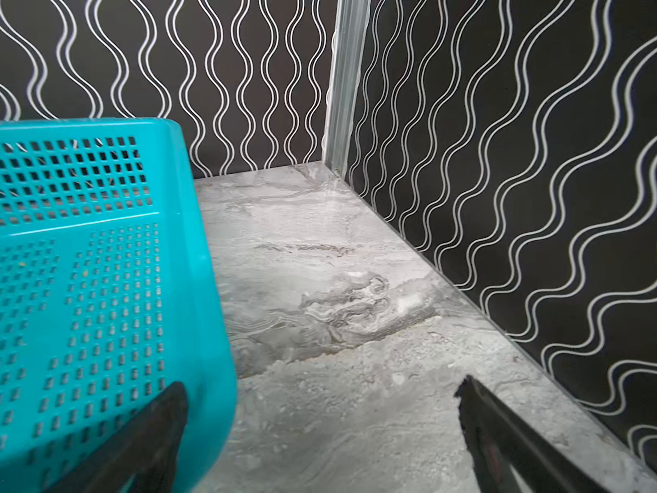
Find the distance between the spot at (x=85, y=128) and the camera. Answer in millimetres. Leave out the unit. 285
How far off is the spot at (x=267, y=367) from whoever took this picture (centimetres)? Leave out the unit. 23
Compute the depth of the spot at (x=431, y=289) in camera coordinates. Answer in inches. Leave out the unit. 13
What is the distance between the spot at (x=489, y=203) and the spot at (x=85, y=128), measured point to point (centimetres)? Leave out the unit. 45
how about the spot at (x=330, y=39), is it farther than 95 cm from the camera Nope.
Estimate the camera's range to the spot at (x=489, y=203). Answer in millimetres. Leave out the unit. 325
